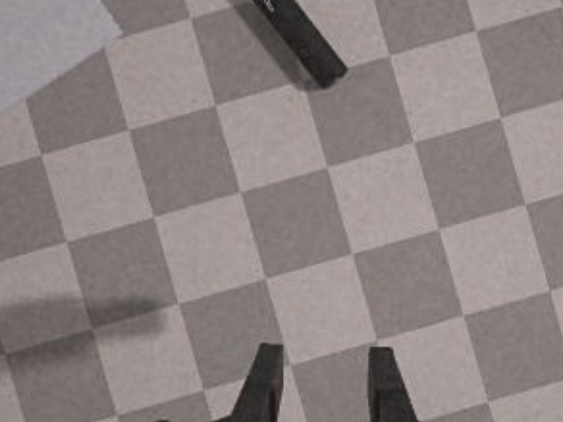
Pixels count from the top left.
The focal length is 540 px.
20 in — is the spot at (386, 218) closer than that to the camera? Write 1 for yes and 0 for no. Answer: 1
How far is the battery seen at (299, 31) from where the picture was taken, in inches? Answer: 9.0 in.
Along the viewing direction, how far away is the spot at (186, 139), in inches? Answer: 9.7 in.
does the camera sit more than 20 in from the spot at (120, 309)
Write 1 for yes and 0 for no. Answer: 0
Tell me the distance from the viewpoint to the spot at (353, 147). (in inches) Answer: 9.4 in.
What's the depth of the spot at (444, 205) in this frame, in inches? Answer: 9.3 in.
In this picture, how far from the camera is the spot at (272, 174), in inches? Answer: 9.5 in.
